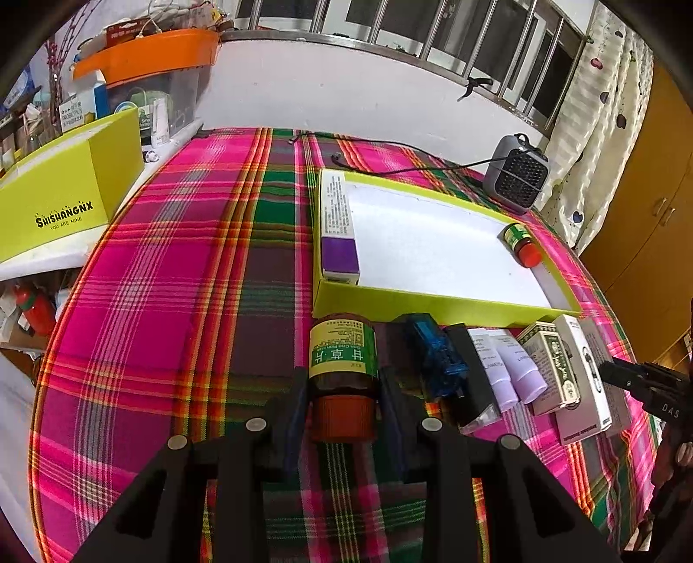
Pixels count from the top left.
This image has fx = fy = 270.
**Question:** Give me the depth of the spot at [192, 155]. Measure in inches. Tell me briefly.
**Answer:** Roughly 11.6 in.

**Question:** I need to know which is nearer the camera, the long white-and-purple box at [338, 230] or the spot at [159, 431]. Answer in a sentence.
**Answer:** The spot at [159, 431] sits closer.

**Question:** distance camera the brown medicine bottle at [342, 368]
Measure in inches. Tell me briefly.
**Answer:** Roughly 4.2 in.

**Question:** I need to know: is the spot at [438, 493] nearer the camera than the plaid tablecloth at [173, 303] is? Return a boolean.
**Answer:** True

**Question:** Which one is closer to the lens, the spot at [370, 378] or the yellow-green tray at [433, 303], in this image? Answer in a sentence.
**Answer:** The spot at [370, 378] is nearer.

